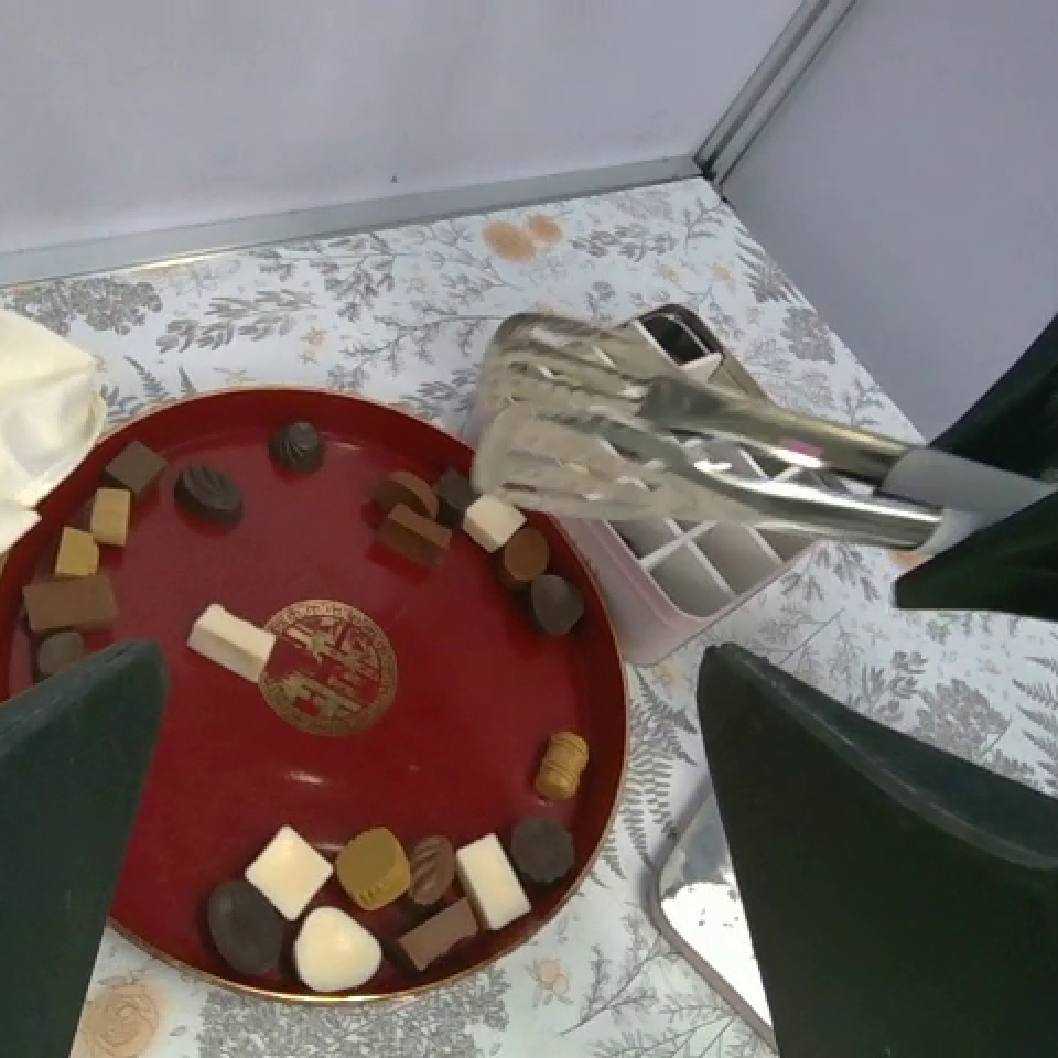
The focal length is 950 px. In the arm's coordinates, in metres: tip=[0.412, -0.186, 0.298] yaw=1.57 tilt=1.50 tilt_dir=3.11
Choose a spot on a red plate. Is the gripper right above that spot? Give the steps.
Red plate: at (417, 765)
Spot straight below the gripper: (195, 974)
Error right in the picture ≈ 0.091 m
Error up in the picture ≈ 0.101 m
Picture right, in the arm's axes = (cos(yaw), sin(yaw)) = (cos(1.57), sin(1.57)) = (0.001, 1.000)
Picture up, in the arm's axes = (-sin(yaw), cos(yaw)) = (-1.000, 0.001)
Move = error right × picture right + error up × picture up = 0.091 × (0.001, 1.000) + 0.101 × (-1.000, 0.001) = (-0.101, 0.091) m
New position = tip + move = (0.412, -0.186) + (-0.101, 0.091) = (0.311, -0.095) m
Length of the move = √((-0.101)² + 0.091²) = 0.136 m
Lined up (within 0.02 m)? 0.136 ≥ 0.02, so no
